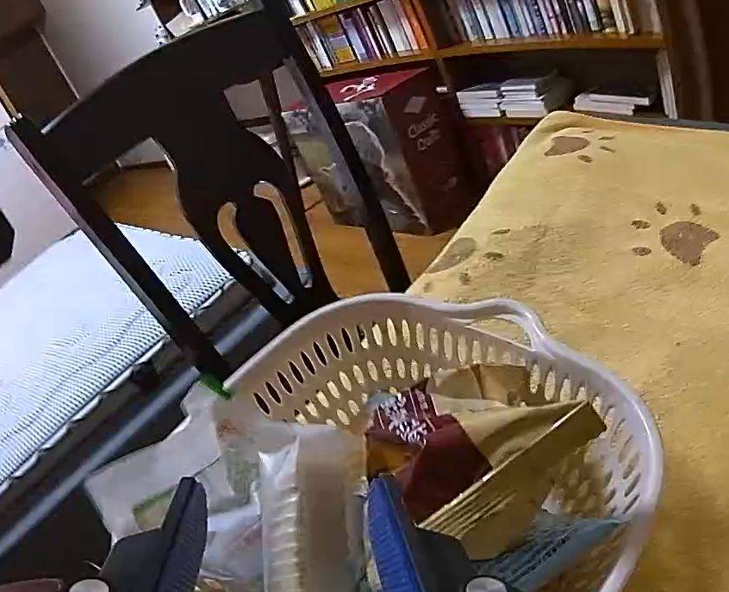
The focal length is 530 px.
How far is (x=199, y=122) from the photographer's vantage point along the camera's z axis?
635 millimetres

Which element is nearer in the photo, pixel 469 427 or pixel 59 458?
pixel 469 427

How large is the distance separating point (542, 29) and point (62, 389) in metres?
1.706

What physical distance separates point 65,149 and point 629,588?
637mm

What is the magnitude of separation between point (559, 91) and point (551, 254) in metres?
1.508

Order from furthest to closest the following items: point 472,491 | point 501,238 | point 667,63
point 667,63
point 501,238
point 472,491

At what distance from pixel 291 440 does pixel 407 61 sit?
1.880 m

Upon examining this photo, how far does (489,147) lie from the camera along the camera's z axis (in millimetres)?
1836

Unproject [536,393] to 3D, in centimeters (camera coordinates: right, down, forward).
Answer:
(6.7, 3.6, 19.5)

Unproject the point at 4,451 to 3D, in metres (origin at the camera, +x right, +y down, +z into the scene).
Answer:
(-0.869, 0.363, 1.032)

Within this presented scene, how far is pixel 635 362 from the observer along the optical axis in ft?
0.801

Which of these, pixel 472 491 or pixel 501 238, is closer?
pixel 472 491

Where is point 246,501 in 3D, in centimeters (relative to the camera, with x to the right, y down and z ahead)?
(-4.1, 7.3, 17.6)

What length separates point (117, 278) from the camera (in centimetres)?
157.2

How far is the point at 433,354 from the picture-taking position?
8.99 inches

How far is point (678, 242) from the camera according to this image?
11.51 inches

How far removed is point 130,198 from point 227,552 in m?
4.434

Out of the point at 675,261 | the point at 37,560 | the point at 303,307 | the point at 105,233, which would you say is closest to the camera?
the point at 675,261

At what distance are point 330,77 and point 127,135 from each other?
5.802 feet

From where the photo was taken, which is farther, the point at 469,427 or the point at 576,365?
the point at 576,365

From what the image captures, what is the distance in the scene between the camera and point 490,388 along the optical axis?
0.181m

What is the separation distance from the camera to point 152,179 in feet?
13.963

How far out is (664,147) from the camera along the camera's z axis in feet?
1.217
